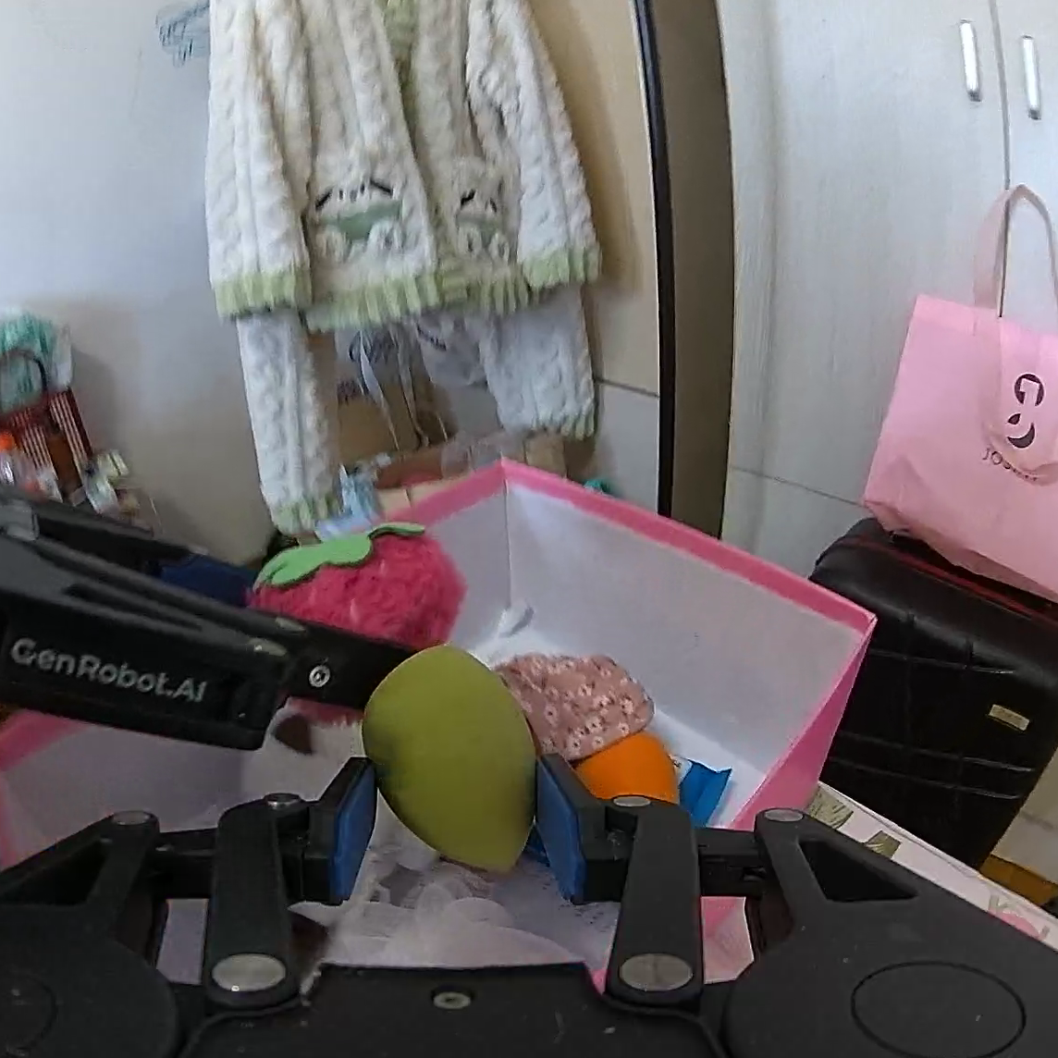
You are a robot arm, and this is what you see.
**So how long's the smooth olive-green egg-shaped sponge at pixel (447, 737) in centimeters? Format: JSON**
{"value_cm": 4.6}

**Does the smooth olive-green egg-shaped sponge at pixel (447, 737) measure wider than 6.6cm across? Format: JSON**
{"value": false}

**I'd like the distance from the camera to the orange ball at pixel (632, 766). (Unit: centimeters) Format: JSON**
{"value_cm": 25.0}

